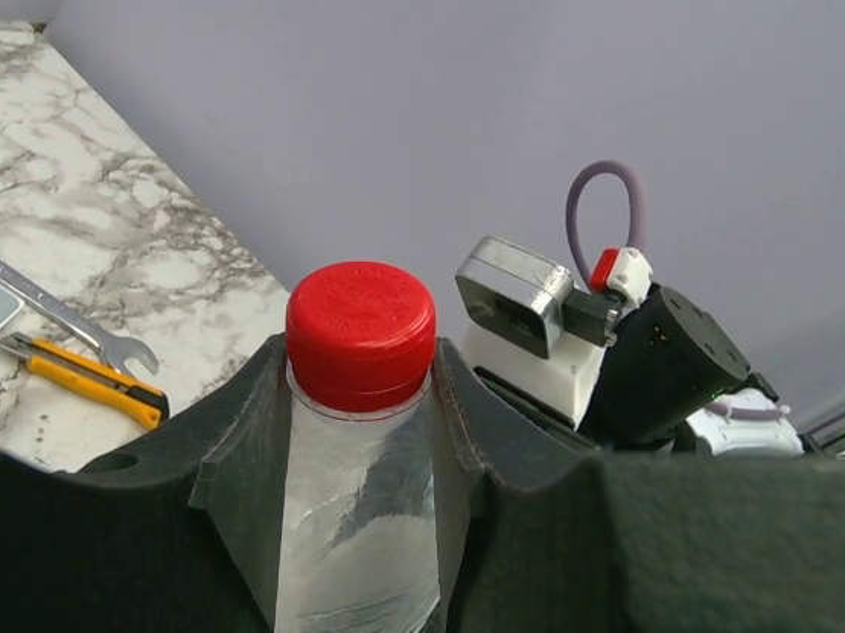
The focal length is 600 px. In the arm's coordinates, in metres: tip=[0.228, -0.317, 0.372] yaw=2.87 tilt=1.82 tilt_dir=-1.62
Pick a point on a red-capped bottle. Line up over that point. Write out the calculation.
Red-capped bottle: pixel (360, 571)
Where the gripper would land: below the image
Error right in the image ≈ 0.033 m
Error up in the image ≈ -0.027 m, after correcting for the viewing angle (in raw pixels, the point is above the landing spot)
Image right, in the arm's axes = (cos(yaw), sin(yaw)) = (cos(2.87), sin(2.87)) = (-0.963, 0.268)
Image up, in the arm's axes = (-sin(yaw), cos(yaw)) = (-0.268, -0.963)
Move = error right × image right + error up × image up = 0.033 × (-0.963, 0.268) + (-0.027) × (-0.268, -0.963) = (-0.025, 0.035) m
Target = tip + move = (0.228, -0.317) + (-0.025, 0.035) = (0.203, -0.282) m
Length of the move = √((-0.025)² + 0.035²) = 0.043 m
Lined up to begin with (within 0.02 m)? 0.043 ≥ 0.02, so no
